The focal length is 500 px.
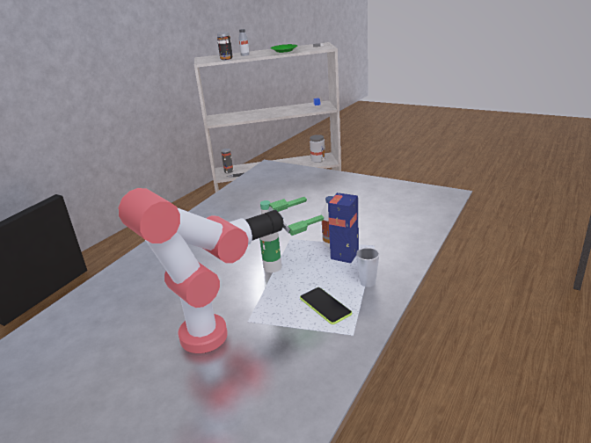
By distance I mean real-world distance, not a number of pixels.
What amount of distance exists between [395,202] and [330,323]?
0.731 m

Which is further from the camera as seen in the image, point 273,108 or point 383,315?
point 273,108

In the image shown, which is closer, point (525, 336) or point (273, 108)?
point (525, 336)

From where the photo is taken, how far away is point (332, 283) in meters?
1.502

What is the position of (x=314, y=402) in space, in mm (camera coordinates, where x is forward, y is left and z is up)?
(1124, -42, -403)

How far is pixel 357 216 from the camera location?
5.145ft

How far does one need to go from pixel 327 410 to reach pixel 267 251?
0.563 meters

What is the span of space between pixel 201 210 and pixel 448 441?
4.349 feet

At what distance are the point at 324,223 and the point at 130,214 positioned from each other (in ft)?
2.397

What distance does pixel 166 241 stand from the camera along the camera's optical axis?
111.3 cm

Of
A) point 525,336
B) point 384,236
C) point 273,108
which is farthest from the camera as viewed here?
point 273,108

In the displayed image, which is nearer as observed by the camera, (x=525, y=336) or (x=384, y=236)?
(x=384, y=236)

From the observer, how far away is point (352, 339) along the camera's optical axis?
128.8cm

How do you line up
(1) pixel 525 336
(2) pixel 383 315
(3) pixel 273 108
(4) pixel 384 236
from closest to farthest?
(2) pixel 383 315 → (4) pixel 384 236 → (1) pixel 525 336 → (3) pixel 273 108

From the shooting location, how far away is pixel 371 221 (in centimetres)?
180.5

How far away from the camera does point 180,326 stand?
1327mm

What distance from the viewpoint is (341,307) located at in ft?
4.561

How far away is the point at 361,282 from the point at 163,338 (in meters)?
0.581

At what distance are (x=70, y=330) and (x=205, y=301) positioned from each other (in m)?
0.455

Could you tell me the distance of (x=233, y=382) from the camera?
3.902ft

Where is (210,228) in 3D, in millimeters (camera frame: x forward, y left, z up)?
(1223, 207, -18)

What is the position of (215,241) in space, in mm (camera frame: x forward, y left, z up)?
(1244, 199, -49)

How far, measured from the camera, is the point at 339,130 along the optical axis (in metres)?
2.742
